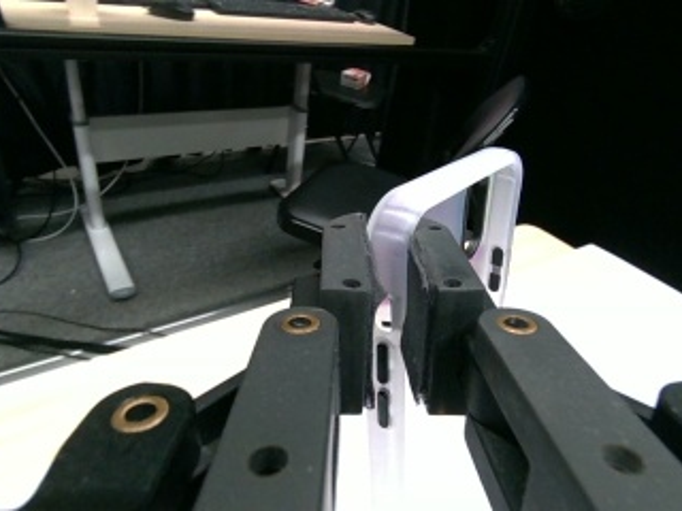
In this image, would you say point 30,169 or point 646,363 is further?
point 30,169

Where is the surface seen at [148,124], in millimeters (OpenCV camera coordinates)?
(-618, -421, 1498)

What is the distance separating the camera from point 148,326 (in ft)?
4.268

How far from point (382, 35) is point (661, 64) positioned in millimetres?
693

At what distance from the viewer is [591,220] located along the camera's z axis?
1.196 m

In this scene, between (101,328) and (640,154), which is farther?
(101,328)

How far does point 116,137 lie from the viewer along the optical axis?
146.5cm

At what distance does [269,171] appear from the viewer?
2219mm

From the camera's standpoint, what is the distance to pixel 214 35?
3.157 feet

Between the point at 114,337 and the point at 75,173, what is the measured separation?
2.535 ft

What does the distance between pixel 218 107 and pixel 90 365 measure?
178.5 centimetres

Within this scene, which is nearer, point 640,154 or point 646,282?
point 646,282

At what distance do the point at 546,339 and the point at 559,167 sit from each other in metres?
1.332

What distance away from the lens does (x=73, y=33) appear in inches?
30.99

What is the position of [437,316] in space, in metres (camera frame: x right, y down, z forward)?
(0.017, 0.011, 0.080)

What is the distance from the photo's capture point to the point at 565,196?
1.247 meters

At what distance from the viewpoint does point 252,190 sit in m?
2.034
